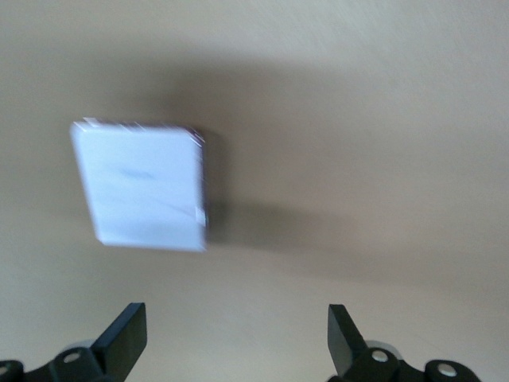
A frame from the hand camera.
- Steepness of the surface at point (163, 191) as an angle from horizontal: 2 deg
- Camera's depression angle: 64 deg
